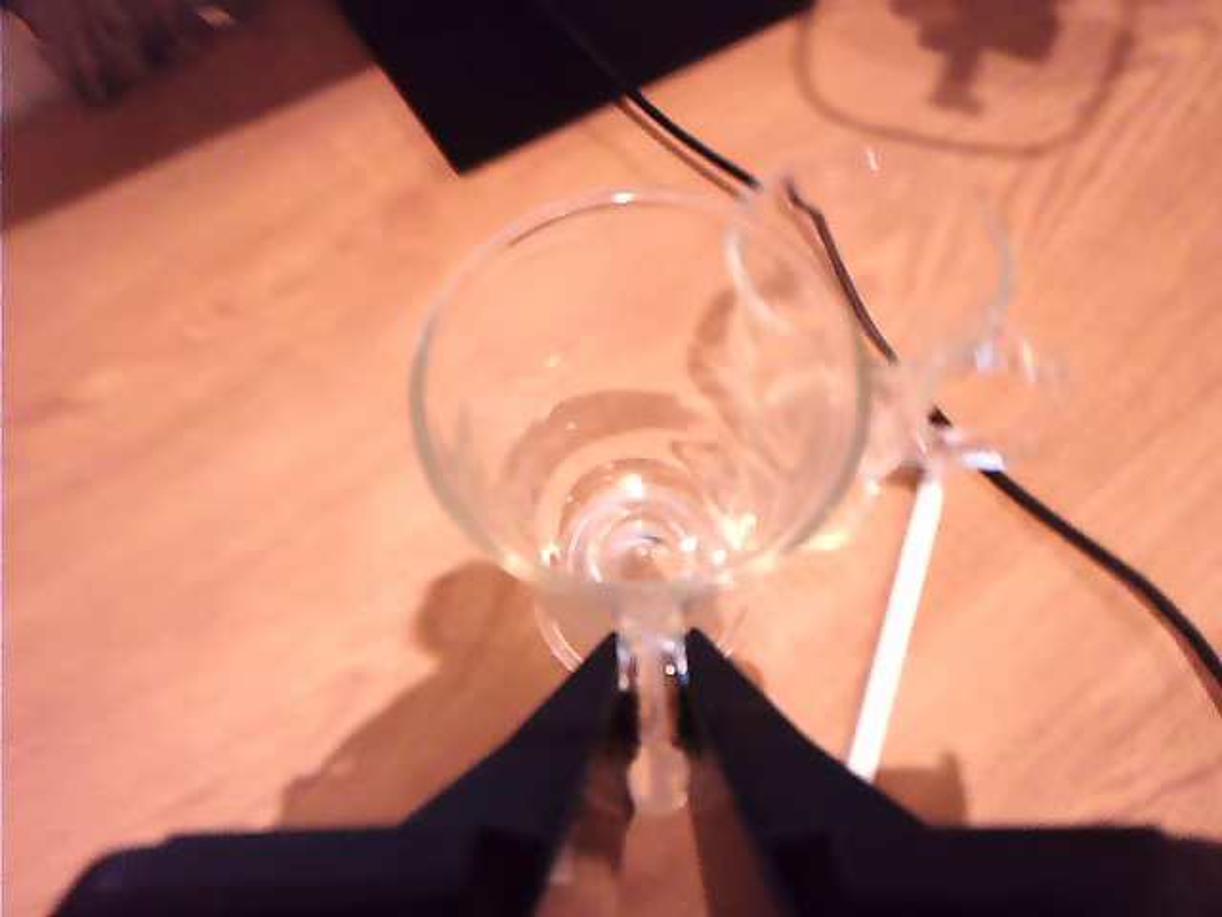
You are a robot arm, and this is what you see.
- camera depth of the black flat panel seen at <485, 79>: 0.381 meters
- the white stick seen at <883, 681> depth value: 0.253 meters
